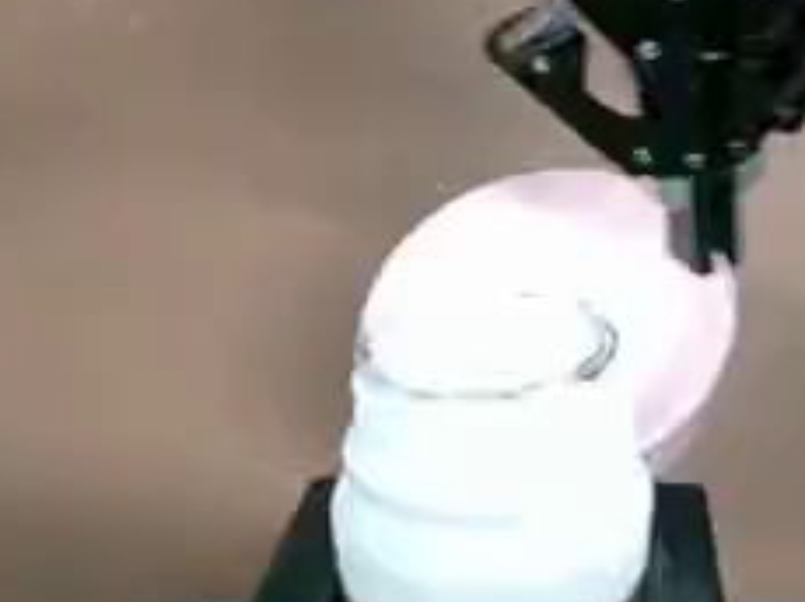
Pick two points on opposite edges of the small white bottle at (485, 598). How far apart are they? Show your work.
True span ≈ 2.7 cm
Opposite edges: (348, 598), (638, 598)
Apparent span = 638 - 348 = 290 px
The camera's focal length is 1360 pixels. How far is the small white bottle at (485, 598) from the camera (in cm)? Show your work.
Distance = focal length * true span / apparent span = 1360 * 2.7 / 290 = 12.7 cm
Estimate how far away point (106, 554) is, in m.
0.464
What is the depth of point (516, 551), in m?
0.121
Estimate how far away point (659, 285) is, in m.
0.531
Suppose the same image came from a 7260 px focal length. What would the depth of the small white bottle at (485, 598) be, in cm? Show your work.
Distance = focal length * true span / apparent span = 7260 * 2.7 / 290 = 67.6 cm
